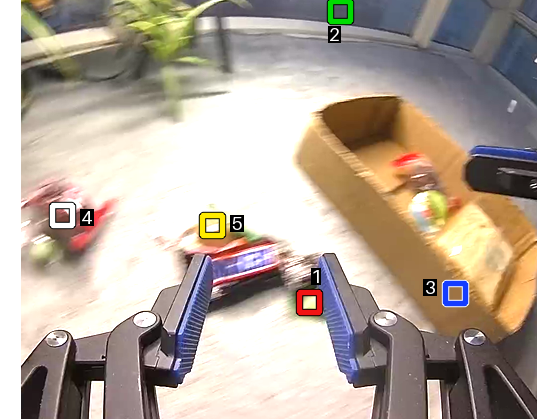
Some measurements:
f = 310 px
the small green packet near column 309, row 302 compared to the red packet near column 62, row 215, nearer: the red packet
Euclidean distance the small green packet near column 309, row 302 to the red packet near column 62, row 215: 18.5 cm
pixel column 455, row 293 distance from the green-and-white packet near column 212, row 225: 18.8 cm
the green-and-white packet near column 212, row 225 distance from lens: 21.9 cm
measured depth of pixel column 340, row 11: 61.7 cm
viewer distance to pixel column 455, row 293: 19.5 cm
